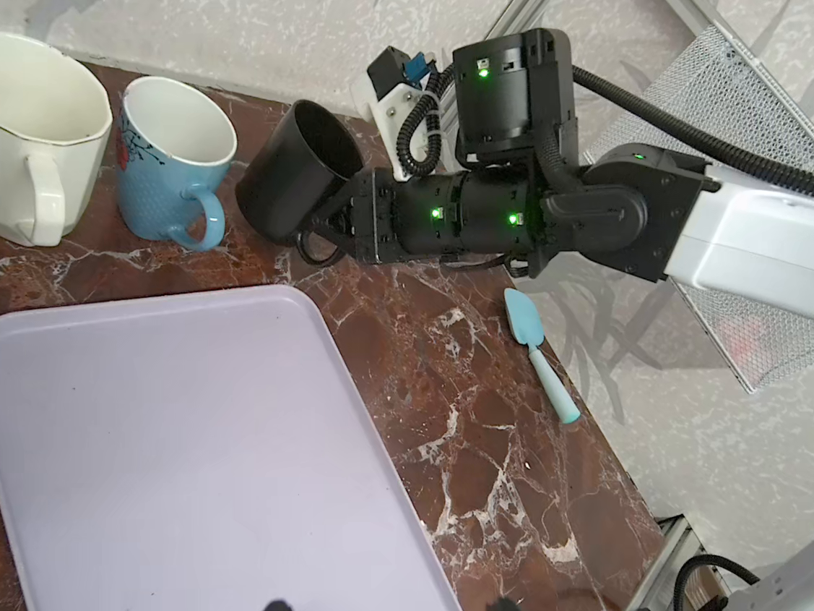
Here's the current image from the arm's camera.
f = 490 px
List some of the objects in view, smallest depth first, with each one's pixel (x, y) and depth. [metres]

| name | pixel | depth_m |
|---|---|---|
| light blue cup | [175, 147] | 0.406 |
| light blue spatula | [526, 323] | 0.703 |

